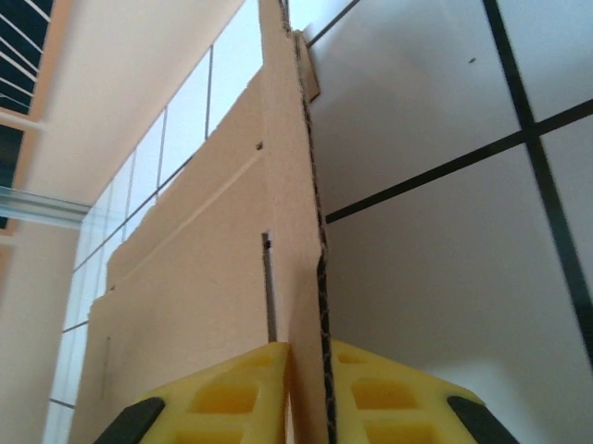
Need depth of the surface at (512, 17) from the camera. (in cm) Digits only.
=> 10.9
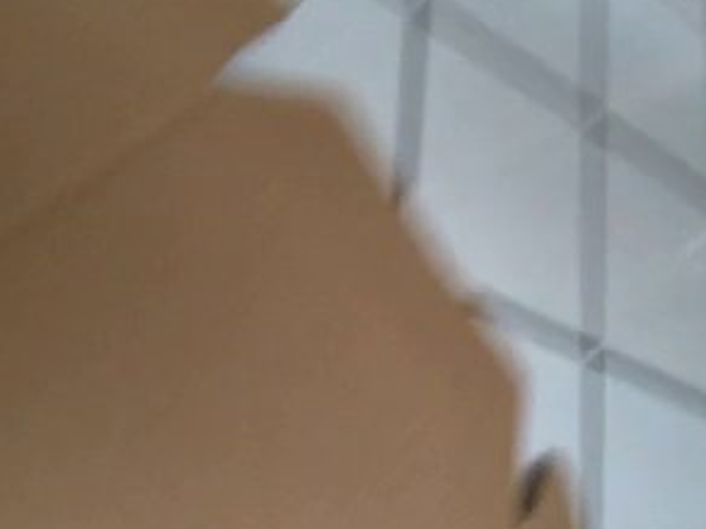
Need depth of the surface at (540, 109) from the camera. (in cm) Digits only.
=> 37.8
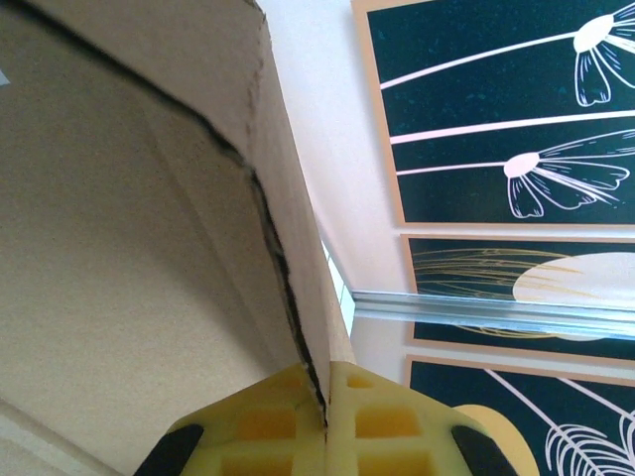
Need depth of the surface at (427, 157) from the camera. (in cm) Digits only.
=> 43.9
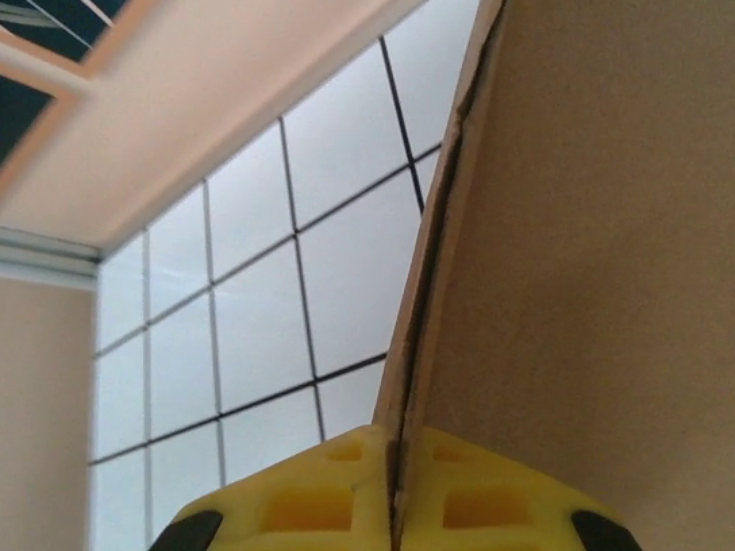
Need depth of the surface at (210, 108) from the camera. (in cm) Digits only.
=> 43.1
